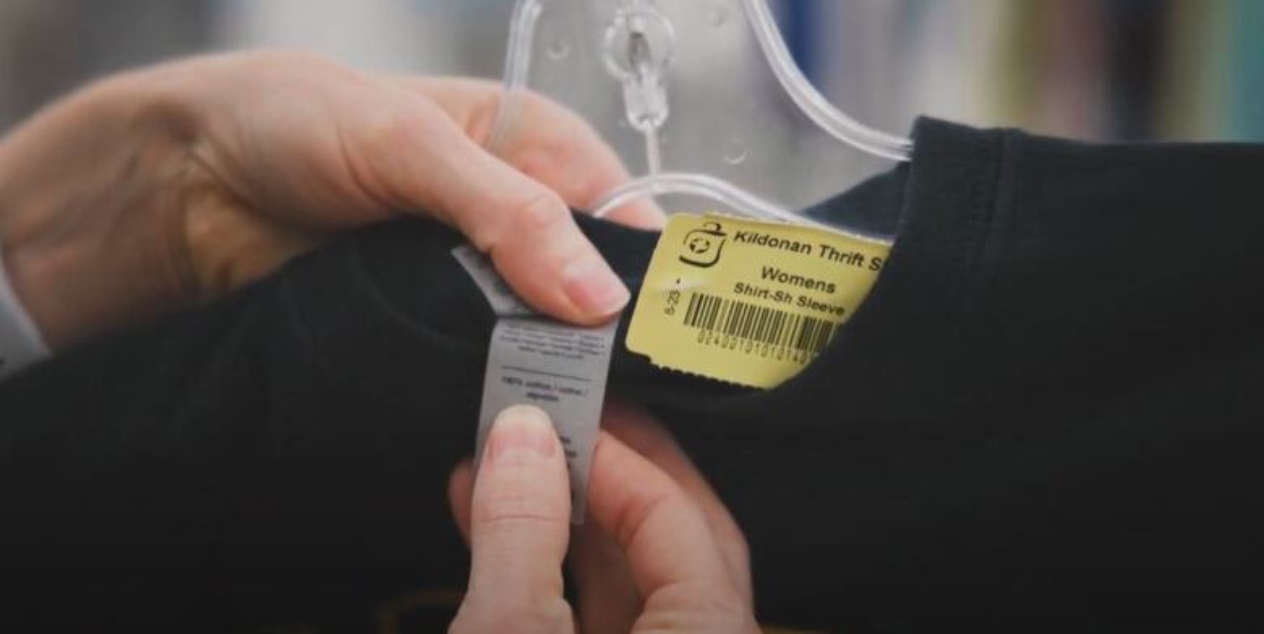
Measure longest side of the fabric tag seen at 543,372.
Roughly 0.062 m

I'd like to know the distance between the yellow price tag seen at 747,295 and the fabric tag seen at 543,372.
Roughly 0.045 m

Quick one: depth of the fabric tag seen at 543,372?
Roughly 0.393 m

